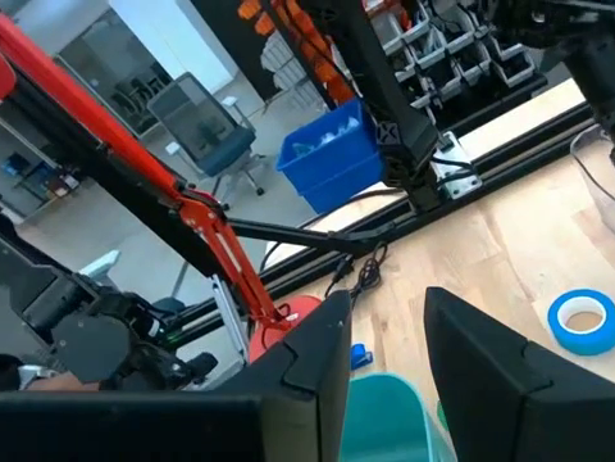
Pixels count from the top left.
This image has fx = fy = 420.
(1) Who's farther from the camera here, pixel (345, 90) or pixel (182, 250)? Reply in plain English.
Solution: pixel (345, 90)
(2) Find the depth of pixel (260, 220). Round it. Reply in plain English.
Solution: Maybe 3.0 m.
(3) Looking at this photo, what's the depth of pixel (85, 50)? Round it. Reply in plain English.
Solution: 4.8 m from the camera.
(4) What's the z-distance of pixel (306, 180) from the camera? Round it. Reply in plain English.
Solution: About 2.4 m from the camera.
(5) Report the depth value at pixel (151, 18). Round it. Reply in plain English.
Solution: Close to 4.6 m.
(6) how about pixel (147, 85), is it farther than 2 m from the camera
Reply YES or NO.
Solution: YES
